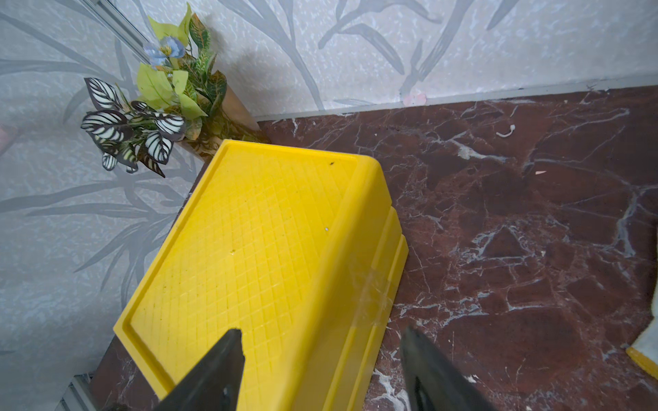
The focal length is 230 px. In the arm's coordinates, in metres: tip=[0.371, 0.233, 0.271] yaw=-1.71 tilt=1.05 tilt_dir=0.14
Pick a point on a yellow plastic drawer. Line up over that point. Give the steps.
Yellow plastic drawer: at (282, 256)
Where the gripper would land: (409, 346)
Gap right in the image: about -0.051 m
Gap up in the image: about 0.051 m
Image right, in the arm's axes = (cos(yaw), sin(yaw)) = (cos(-1.71), sin(-1.71)) = (-0.139, -0.990)
Image up, in the arm's axes = (-sin(yaw), cos(yaw)) = (0.990, -0.139)
Move = gap right * image right + gap up * image up = -0.051 * (-0.139, -0.990) + 0.051 * (0.990, -0.139) = (0.058, 0.043) m
New position = tip + move = (0.371, 0.233) + (0.058, 0.043) = (0.429, 0.276) m
Length of the move = sqrt(0.058^2 + 0.043^2) = 0.072 m
Lined up to begin with (within 0.02 m)? 0.072 >= 0.02, so no
